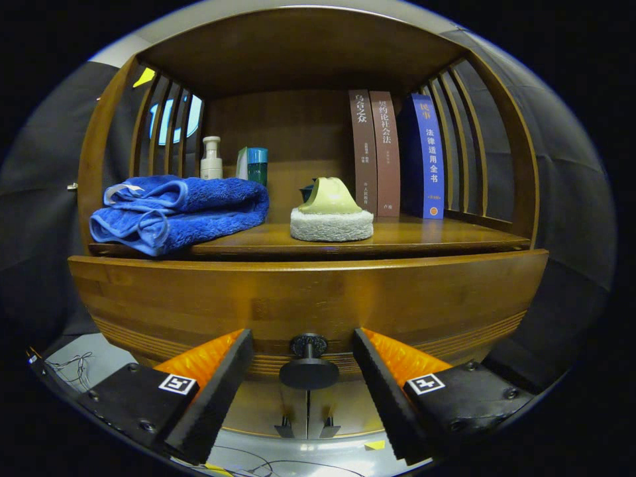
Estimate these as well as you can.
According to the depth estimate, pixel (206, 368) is 7.8 cm from the camera.
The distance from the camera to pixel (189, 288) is 12.2 cm.
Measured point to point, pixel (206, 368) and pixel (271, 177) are 46.0 cm apart.
